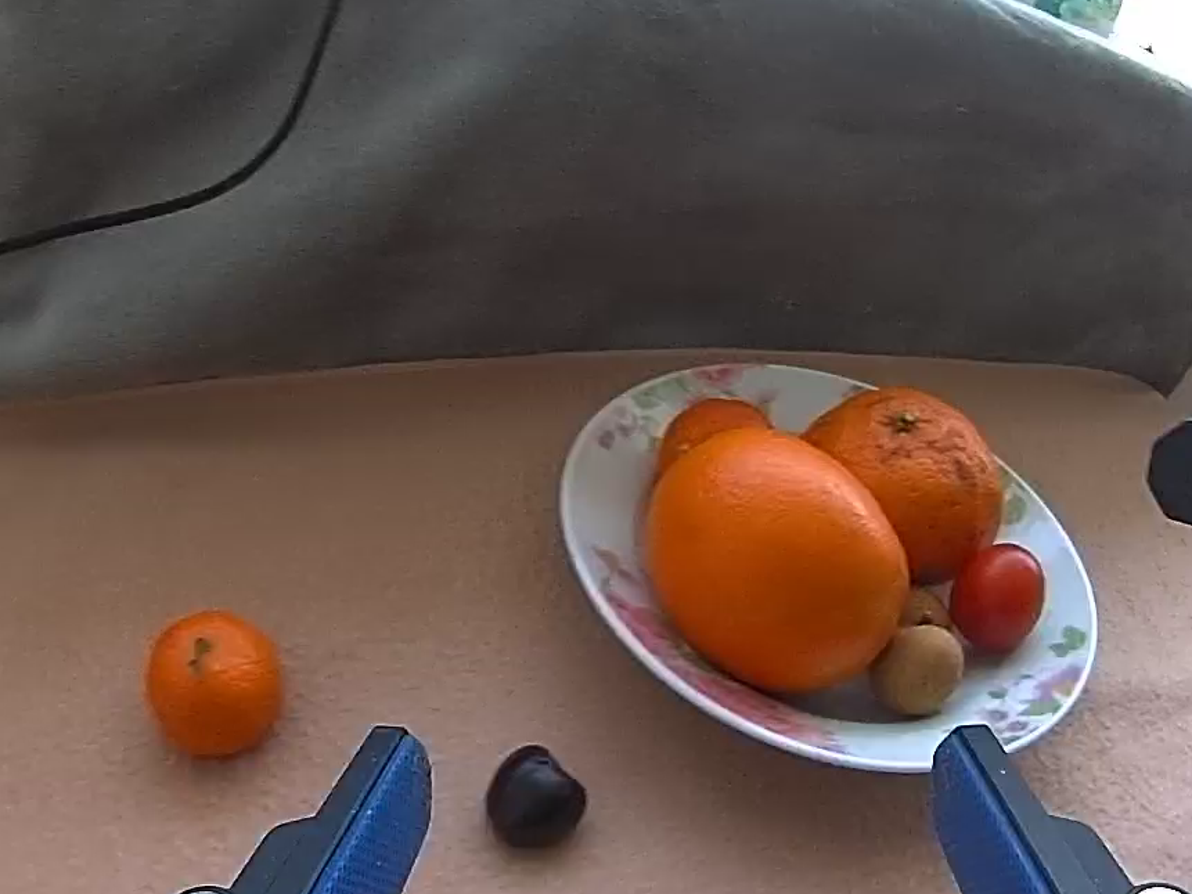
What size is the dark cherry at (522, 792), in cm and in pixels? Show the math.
Real span ~ 2.3 cm
Endpoints: (498, 767), (566, 837)
Apparent span = sqrt((566 - 498)**2 + (837 - 767)**2) = 98 px
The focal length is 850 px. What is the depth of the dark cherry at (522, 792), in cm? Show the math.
Depth = focal length * real span / apparent span = 850 * 2.3 / 98 = 19.9 cm
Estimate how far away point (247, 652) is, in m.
0.188
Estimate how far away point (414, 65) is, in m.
0.229
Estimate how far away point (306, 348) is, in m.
0.276
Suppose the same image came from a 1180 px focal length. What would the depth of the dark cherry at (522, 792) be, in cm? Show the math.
Depth = focal length * real span / apparent span = 1180 * 2.3 / 98 = 27.7 cm
